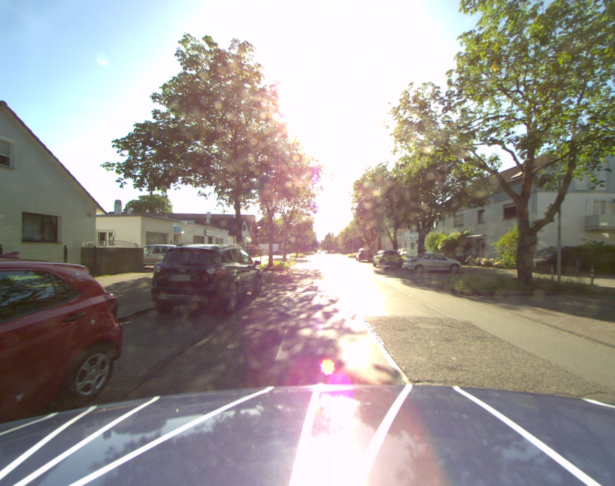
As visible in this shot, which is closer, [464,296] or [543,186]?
[464,296]

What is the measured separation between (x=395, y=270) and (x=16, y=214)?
2109cm

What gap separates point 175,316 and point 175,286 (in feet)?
2.93

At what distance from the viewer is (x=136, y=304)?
18.9ft

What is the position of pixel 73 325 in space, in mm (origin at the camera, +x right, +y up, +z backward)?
(-2258, -801, -2677)

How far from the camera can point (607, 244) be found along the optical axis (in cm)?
1980

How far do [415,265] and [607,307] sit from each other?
32.2 feet

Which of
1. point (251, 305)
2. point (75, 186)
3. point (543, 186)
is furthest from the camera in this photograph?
point (75, 186)

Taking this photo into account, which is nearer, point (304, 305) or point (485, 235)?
point (304, 305)

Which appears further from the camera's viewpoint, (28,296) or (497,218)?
(497,218)

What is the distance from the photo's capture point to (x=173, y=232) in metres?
22.4

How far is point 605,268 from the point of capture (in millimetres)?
16061

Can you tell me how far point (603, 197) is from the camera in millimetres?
19868

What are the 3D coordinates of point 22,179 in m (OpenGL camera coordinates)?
(-11.33, 2.52, -11.29)

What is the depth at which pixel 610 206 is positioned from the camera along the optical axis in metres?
19.8

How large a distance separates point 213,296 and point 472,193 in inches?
849

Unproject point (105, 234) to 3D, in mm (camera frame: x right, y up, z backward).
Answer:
(-16622, 681, -22958)

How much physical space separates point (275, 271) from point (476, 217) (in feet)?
72.9

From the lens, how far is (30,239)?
12072 mm

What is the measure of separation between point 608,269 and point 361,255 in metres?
20.8

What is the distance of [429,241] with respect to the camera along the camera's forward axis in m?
33.0

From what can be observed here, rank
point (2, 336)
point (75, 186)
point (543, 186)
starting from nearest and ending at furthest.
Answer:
point (2, 336) → point (543, 186) → point (75, 186)

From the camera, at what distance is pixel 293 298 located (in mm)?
9003
